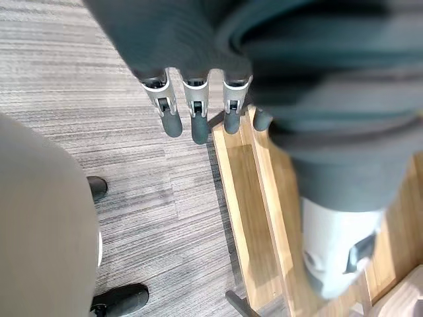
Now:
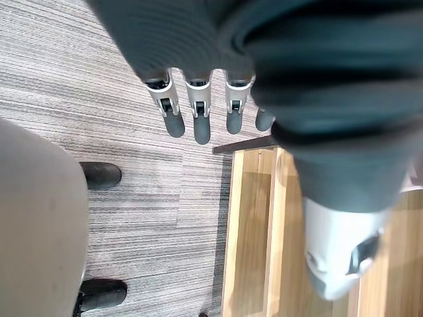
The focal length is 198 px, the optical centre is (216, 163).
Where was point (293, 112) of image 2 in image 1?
on the gripper
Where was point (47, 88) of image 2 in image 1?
hidden
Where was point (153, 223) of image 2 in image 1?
[154, 222]
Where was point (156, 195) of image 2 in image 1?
[148, 194]
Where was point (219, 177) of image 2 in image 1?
[207, 160]
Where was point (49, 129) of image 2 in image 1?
hidden
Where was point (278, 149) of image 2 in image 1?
[250, 113]
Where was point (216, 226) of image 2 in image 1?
[218, 208]
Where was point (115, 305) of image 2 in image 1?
[141, 307]
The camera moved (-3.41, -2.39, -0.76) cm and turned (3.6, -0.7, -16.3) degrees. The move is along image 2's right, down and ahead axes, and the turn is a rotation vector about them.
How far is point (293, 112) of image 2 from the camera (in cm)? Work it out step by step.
In image 1: it moves with the camera, so can't triangulate
Estimated depth ~ 5.2 cm
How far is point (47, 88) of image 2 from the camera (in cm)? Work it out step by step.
In image 1: hidden, so can't triangulate
Estimated depth ~ 44.8 cm
